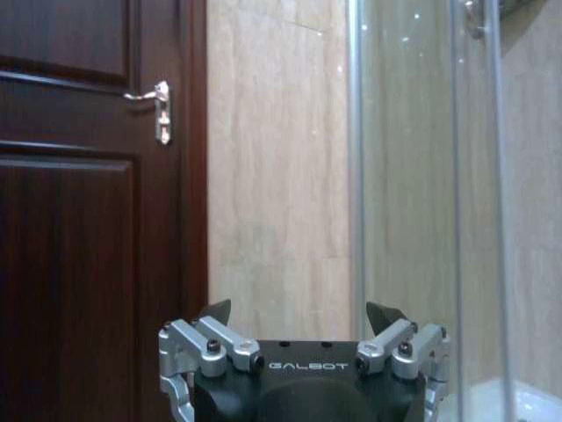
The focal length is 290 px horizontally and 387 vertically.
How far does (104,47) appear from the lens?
842 millimetres

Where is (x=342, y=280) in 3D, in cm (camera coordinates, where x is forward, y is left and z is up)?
(99.0, -20.2, -16.9)

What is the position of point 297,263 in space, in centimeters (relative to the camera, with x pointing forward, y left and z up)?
(93.5, -4.5, -11.7)

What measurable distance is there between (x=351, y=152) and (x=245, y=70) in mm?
411

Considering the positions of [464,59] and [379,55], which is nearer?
[464,59]

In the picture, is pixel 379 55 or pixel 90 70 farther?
pixel 379 55

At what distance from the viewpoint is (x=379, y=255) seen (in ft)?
3.409

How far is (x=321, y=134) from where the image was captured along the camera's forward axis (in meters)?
0.980

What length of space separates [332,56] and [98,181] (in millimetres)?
805

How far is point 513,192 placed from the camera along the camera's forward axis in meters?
1.254

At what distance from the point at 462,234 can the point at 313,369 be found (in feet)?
2.180

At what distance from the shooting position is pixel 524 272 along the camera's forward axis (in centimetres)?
121.4

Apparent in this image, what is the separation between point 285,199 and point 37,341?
753 millimetres

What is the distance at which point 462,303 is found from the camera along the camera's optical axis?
0.654m

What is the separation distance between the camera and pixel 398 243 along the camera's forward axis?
108.4 cm

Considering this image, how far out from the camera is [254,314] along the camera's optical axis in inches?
34.78

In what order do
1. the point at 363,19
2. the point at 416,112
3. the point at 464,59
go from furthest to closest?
the point at 416,112
the point at 363,19
the point at 464,59

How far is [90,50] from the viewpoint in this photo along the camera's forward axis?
2.719ft

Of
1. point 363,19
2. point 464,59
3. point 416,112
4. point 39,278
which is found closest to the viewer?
point 464,59

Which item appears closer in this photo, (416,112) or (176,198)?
(176,198)

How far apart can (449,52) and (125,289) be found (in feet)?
3.295

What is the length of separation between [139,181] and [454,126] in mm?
869

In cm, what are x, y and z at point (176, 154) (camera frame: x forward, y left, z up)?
(89.9, 33.3, 14.3)
